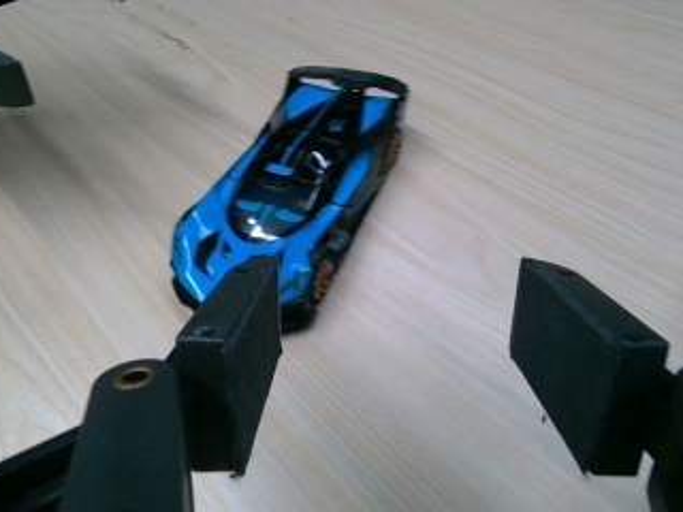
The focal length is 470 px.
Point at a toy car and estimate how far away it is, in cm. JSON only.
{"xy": [284, 208], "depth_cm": 19.7}
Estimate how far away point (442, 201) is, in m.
0.23
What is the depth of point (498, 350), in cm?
17.6
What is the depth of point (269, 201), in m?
0.20
